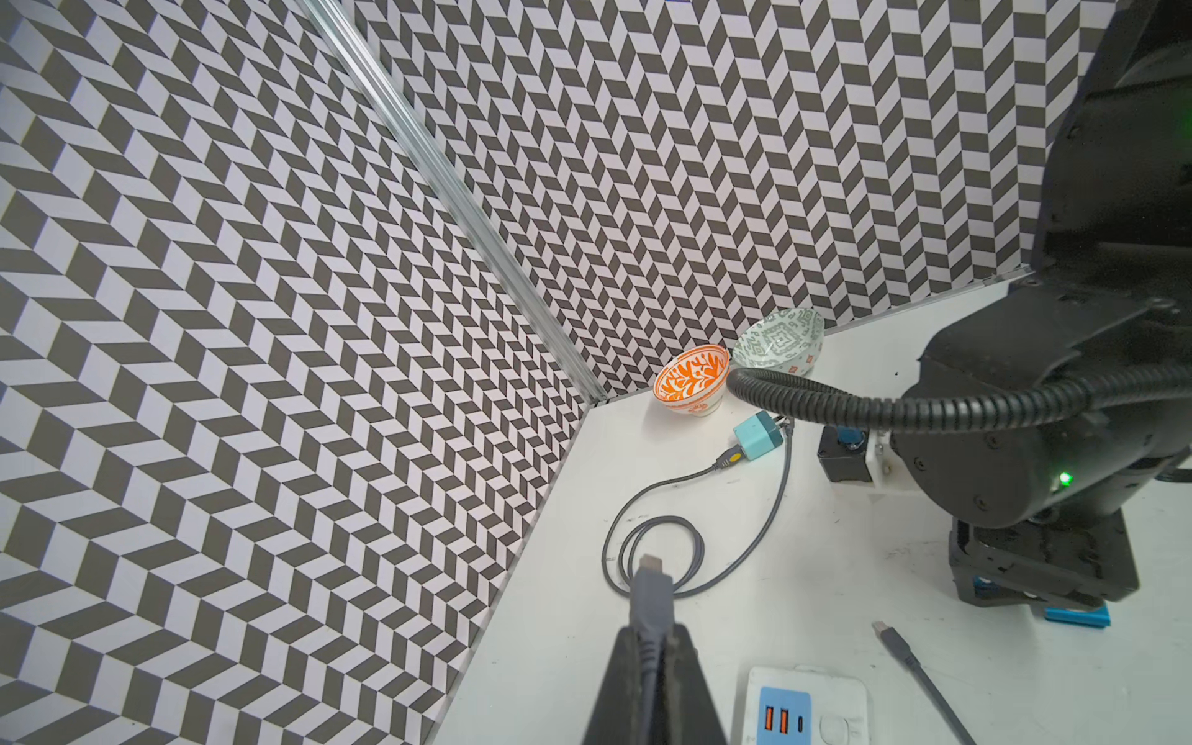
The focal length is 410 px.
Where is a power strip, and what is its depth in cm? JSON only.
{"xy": [804, 707], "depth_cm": 28.6}
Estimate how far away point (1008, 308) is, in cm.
15.3
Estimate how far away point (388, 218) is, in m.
0.552
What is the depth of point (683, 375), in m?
0.633
